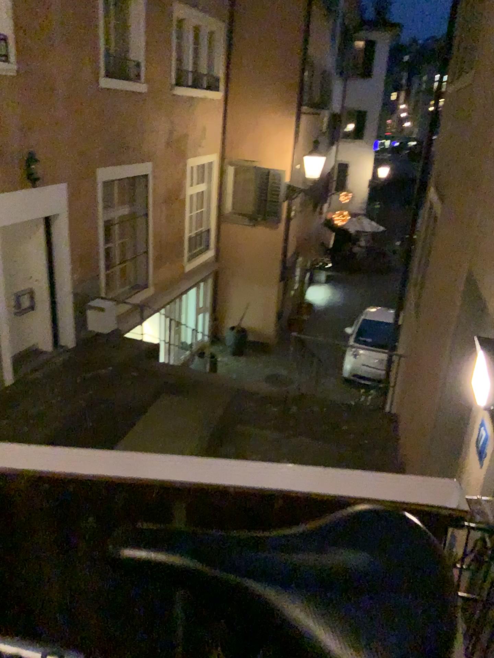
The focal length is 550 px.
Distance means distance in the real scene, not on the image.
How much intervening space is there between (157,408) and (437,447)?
2410 mm

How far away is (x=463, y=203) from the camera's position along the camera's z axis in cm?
369

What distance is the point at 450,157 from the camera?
13.8 ft

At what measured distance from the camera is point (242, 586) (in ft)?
1.40

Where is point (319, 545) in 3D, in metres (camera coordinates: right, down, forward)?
(0.06, 0.18, 0.45)

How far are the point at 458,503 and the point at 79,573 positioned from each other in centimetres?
57

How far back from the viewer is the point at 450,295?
369cm

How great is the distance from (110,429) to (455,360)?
2754 mm

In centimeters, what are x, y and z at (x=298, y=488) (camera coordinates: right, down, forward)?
(7, 21, 70)

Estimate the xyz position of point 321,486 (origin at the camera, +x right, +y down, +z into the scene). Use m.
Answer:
(0.10, 0.21, 0.70)

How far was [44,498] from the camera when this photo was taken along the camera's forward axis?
78cm

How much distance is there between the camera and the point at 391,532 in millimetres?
434

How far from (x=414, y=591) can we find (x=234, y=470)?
0.36 m

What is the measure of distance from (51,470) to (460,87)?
4438 millimetres

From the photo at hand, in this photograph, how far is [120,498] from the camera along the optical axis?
715 mm

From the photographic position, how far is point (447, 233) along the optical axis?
13.1 ft

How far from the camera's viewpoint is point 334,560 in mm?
418
